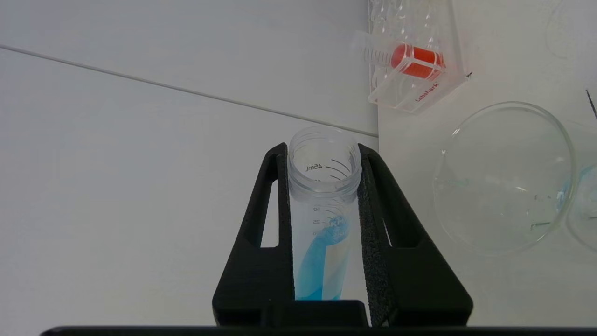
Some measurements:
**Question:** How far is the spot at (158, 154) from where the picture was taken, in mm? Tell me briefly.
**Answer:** In this image, the depth of the spot at (158, 154) is roughly 392mm.

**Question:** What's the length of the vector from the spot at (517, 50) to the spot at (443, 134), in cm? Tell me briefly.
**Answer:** The vector from the spot at (517, 50) to the spot at (443, 134) has a length of 10.8cm.

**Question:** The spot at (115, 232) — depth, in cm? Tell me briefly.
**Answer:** The depth of the spot at (115, 232) is 34.5cm.

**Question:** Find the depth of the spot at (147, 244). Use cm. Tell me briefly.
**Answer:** The distance from the camera to the spot at (147, 244) is 35.0cm.

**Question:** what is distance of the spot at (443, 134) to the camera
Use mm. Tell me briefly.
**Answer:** The camera sees the spot at (443, 134) at a depth of 352mm.

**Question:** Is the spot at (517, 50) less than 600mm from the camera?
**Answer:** yes

